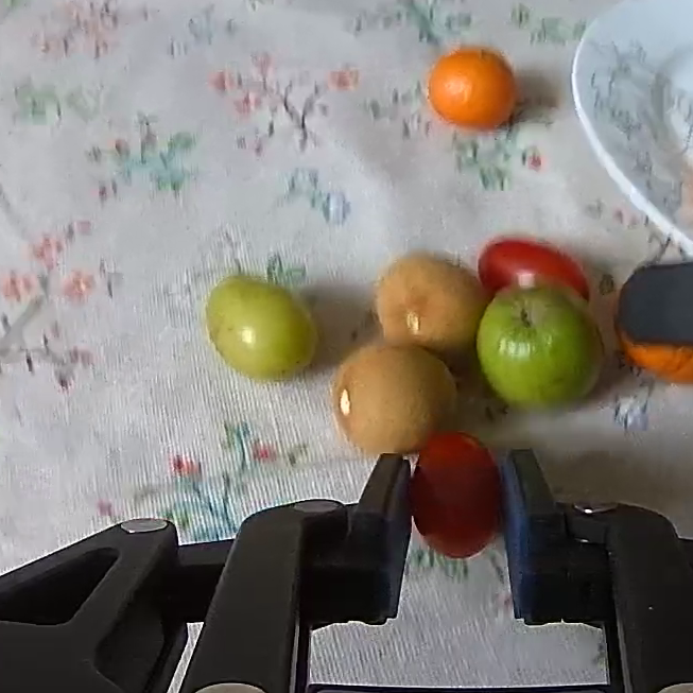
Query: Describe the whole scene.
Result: A black gripper reaches over a pale, flower-printed cloth and has a red, oval item between its jaws. Several round or oval fruit-like items in green, brown, red and orange are spread out nearby. Part of a white dish shows at the upper right.
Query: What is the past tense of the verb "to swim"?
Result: The past tense of "to swim" is "swam".
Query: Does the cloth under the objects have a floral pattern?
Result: Yes, the cloth is printed with small flowers and leaves.
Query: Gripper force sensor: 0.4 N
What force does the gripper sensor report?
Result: The gripper force sensor reports 0.4 N.
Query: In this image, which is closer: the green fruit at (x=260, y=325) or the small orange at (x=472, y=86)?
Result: The green fruit
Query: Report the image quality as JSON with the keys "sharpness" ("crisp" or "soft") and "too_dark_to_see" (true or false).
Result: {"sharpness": "soft", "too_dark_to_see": false}
